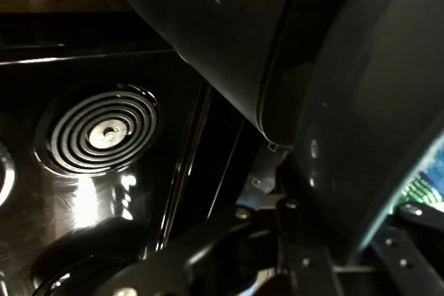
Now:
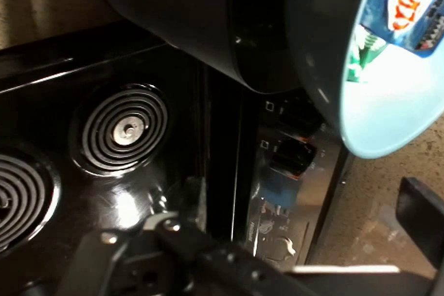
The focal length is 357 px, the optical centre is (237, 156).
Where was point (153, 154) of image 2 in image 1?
[129, 162]
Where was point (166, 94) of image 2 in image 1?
[160, 103]
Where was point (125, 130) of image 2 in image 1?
[104, 132]
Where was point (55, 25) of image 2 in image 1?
[51, 0]
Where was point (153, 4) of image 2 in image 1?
[177, 13]
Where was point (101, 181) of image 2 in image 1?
[63, 182]
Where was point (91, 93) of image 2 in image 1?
[76, 86]
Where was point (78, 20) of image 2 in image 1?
[80, 0]
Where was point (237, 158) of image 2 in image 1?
[219, 186]
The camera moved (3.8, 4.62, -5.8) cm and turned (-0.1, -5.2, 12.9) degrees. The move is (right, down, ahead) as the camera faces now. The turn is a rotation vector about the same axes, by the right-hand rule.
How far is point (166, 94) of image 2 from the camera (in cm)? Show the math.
Same point in image 1: (160, 103)
Lens distortion: small
Corrected for the turn = (160, 103) rotated by (0.1, 5.2, -12.9) degrees = (183, 118)
Parallax in y = 118 - 94 = 24 px
Pixels from centre = 118 - 156 = -38 px
Depth = (focal length × move down - pixels from centre × move ahead) / parallax = (357 × 4.62 - (-38) × (-5.8)) / 24 = (1649.34 - 220.4) / 24 = 1428.94 / 24 = 59.5 cm
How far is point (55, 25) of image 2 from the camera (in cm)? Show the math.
Same point in image 1: (51, 0)
Lens distortion: small
Corrected for the turn = (51, 0) rotated by (0.1, 5.2, -12.9) degrees = (62, 46)
Parallax in y = 46 - 25 = 21 px
Pixels from centre = 46 - 156 = -110 px
Depth = (focal length × move down - pixels from centre × move ahead) / parallax = (357 × 4.62 - (-110) × (-5.8)) / 21 = (1649.34 - 638) / 21 = 1011.34 / 21 = 48.2 cm
